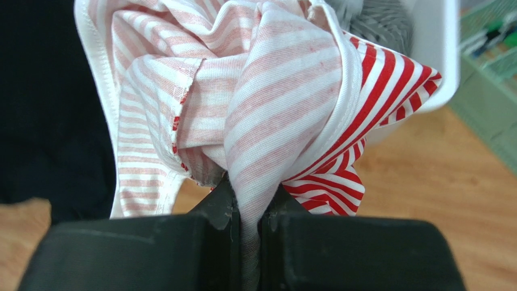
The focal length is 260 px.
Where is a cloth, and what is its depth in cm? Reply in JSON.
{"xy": [246, 92], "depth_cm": 9.1}
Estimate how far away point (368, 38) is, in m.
0.32
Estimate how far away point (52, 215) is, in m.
0.40
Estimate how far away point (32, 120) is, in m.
0.39
